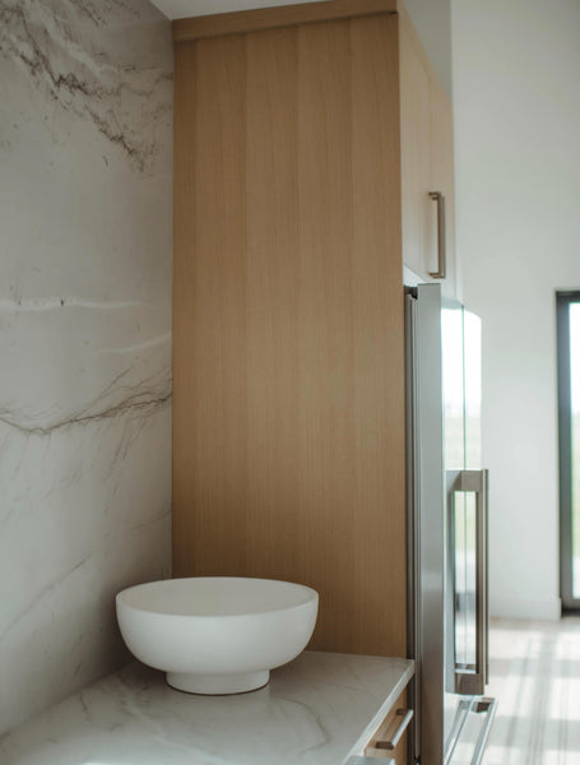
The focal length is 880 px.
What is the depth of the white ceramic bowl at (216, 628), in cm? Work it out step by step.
Edges: (117, 621), (317, 621)
True span ~ 36.0 cm
Span in the image = 317 - 117 = 200 px
Distance from the camera = focal length * true span / span in the image = 880 * 36.0 / 200 = 158.4 cm
